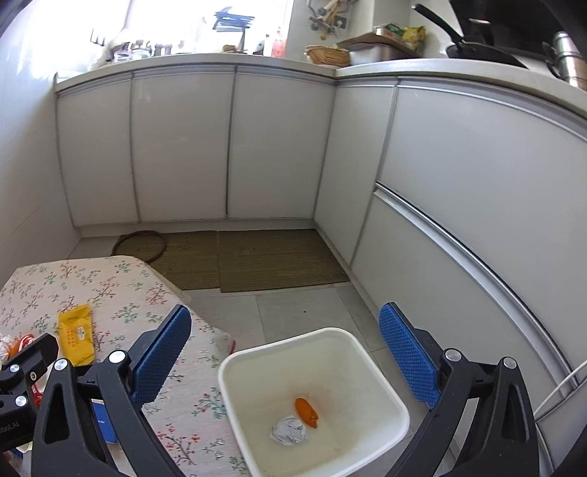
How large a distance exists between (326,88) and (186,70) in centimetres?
54.7

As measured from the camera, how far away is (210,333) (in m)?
0.337

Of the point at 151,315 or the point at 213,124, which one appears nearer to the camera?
the point at 151,315

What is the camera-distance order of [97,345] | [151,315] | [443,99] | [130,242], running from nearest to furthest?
[97,345] → [151,315] → [443,99] → [130,242]

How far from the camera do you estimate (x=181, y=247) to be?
920 mm

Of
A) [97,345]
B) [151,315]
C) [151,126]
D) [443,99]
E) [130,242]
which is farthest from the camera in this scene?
[130,242]

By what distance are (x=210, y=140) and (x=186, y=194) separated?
24.4 cm

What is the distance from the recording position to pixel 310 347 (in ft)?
1.161

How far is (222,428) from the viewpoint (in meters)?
0.204

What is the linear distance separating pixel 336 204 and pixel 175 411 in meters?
0.831

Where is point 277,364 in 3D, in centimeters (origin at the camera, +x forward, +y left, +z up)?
(33.5, 2.4, -19.9)

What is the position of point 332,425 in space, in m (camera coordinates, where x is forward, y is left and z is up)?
(0.392, -0.091, -0.412)

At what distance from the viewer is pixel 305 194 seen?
104.8 cm

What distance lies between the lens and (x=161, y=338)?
0.073 meters

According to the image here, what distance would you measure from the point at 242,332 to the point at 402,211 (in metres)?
0.550

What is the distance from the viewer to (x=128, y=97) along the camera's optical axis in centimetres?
59.5

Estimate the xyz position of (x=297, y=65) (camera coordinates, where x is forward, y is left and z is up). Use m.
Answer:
(0.718, -0.021, 0.656)

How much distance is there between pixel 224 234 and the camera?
3.433 ft

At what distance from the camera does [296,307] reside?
74.4 cm

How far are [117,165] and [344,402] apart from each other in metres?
1.073

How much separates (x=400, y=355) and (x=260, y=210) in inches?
38.69

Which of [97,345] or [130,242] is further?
[130,242]

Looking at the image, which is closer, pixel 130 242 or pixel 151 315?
pixel 151 315
